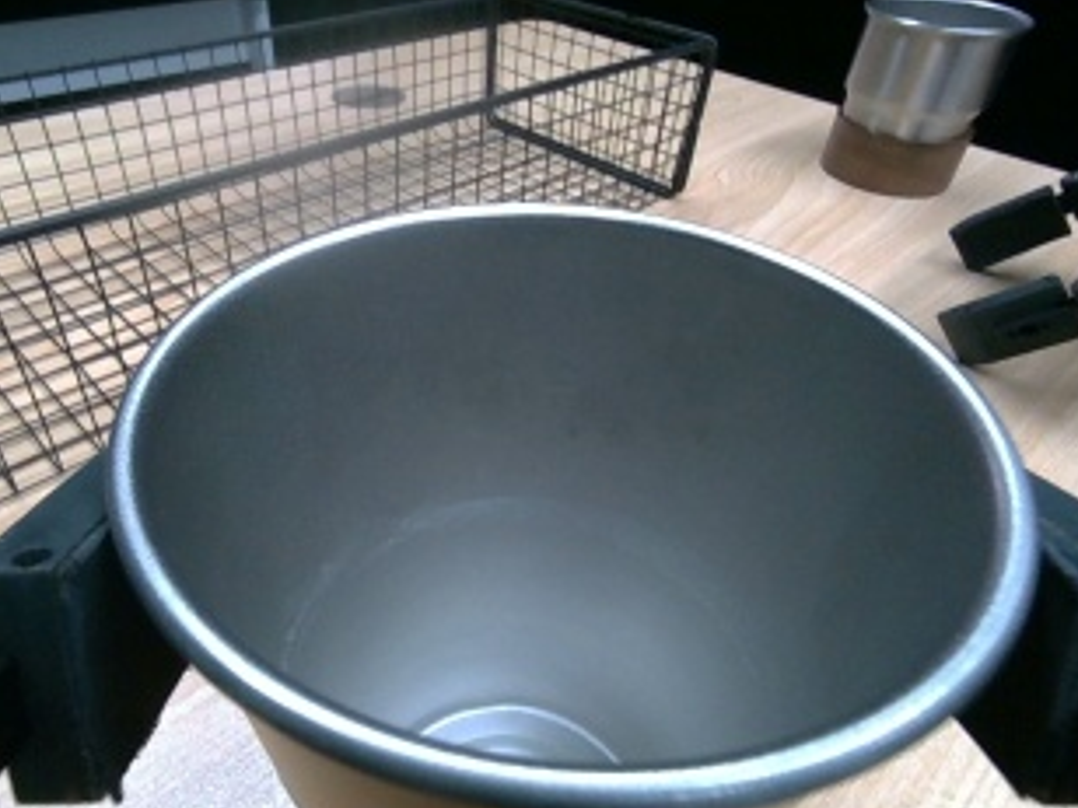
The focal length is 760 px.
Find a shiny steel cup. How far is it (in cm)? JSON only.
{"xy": [568, 498], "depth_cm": 12.1}
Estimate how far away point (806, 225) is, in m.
0.380
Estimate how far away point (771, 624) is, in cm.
9.3
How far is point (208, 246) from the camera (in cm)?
33.9
